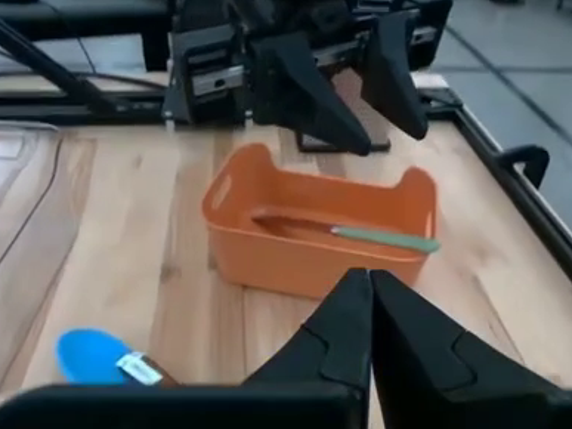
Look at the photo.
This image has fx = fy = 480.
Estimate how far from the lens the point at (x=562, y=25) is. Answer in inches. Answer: Somewhere near 158.4 in.
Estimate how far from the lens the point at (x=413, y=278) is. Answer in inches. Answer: Somewhere near 15.5 in.
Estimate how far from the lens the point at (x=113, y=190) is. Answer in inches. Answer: Somewhere near 22.2 in.
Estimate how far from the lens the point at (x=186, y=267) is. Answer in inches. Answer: Somewhere near 18.5 in.
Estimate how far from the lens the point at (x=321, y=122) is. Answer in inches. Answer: Somewhere near 10.4 in.
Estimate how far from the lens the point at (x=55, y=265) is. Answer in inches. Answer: Somewhere near 18.5 in.
